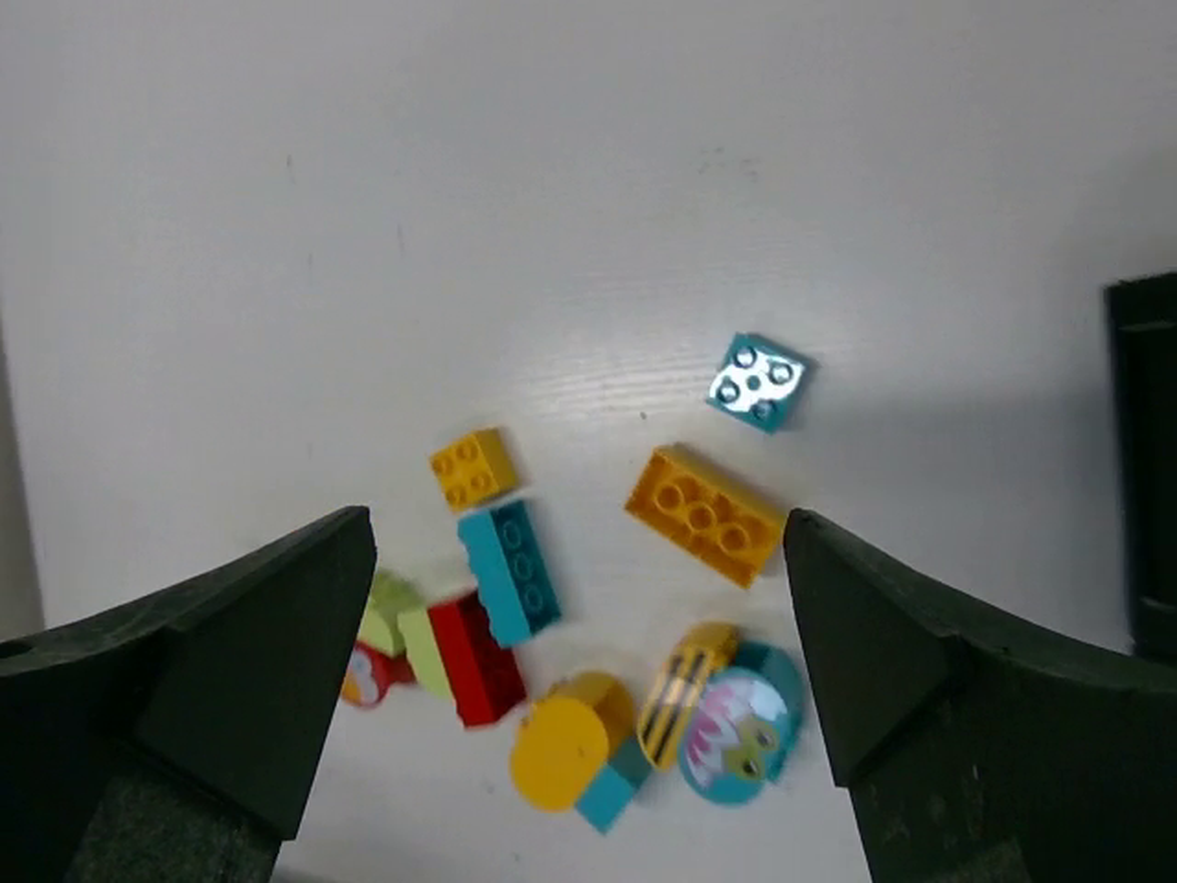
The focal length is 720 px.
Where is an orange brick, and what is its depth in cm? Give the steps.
Location: (699, 516)
Edge pixels: (641, 472), (773, 553)
Span in the image = √((773 − 641)² + (553 − 472)²) = 155 px
Physical span ≈ 6.4 cm
Distance from the camera = focal length × physical span ÷ span in the image = 720 × 6.4 ÷ 155 = 29.7 cm
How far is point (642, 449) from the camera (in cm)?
33.3
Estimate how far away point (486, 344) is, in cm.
36.1
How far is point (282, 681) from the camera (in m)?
0.109
